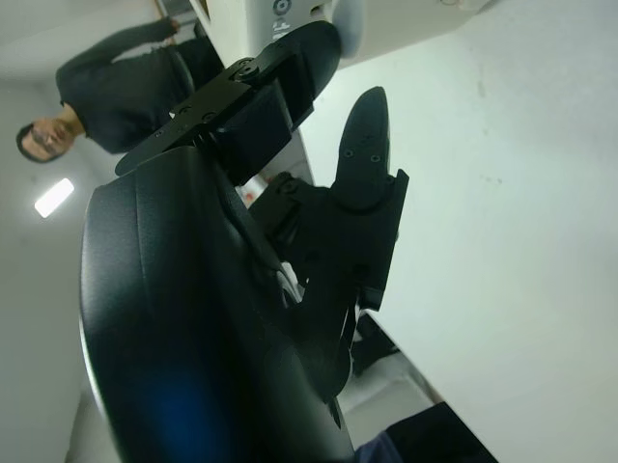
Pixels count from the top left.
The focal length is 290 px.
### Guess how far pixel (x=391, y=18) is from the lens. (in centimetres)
14.3 centimetres

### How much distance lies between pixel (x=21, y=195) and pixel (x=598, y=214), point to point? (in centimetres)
329.1 centimetres

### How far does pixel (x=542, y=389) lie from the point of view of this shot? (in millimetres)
298 millimetres

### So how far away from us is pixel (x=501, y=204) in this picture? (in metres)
0.244 metres

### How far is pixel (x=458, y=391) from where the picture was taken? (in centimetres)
47.3 centimetres

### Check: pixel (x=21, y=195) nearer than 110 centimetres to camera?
no

